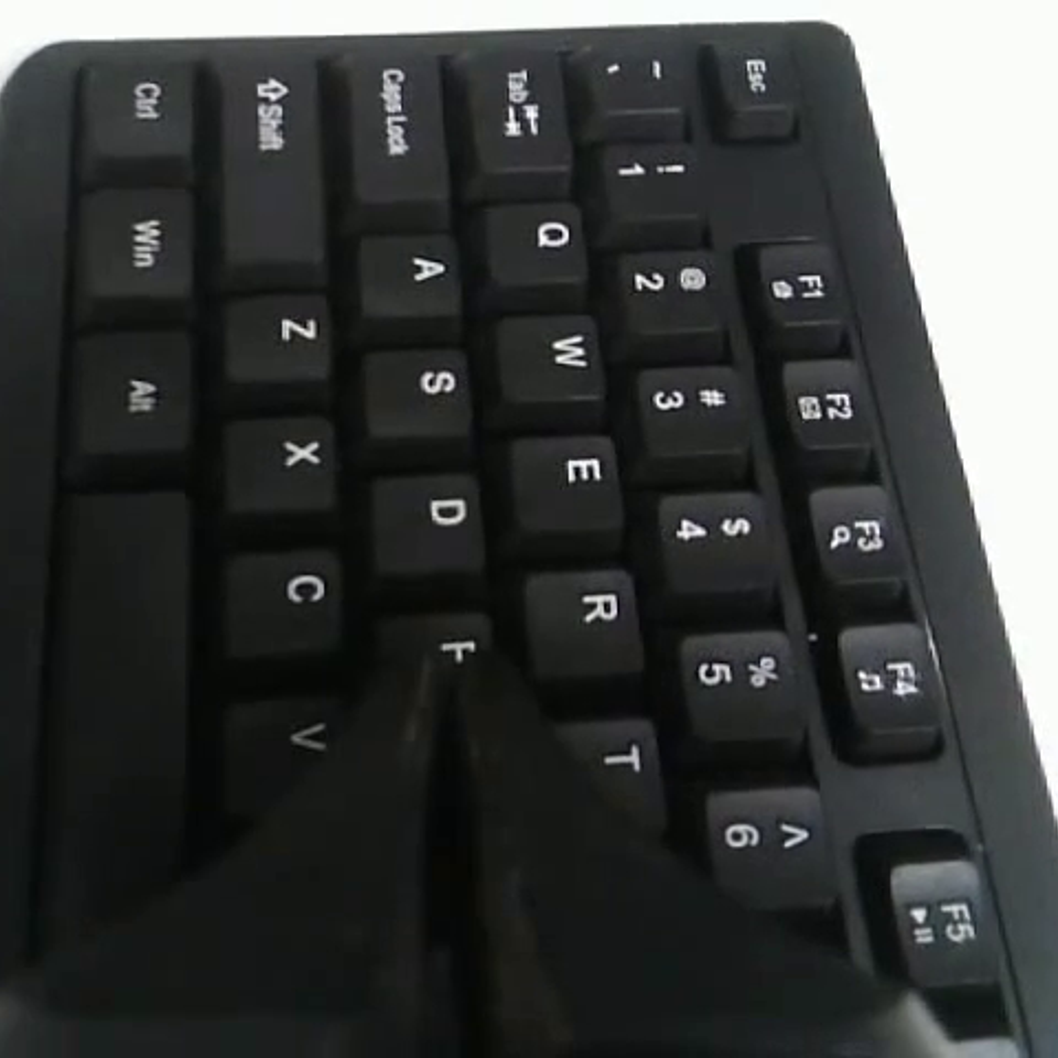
- Would the key at (x=131, y=380) make it through a 4 cm-wide passage?
A) No
B) Yes
- B) Yes
